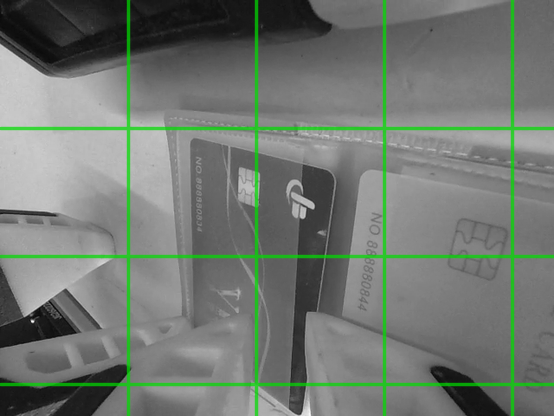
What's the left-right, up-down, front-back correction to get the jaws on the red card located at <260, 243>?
6 mm left, 16 mm up, 20 mm forward
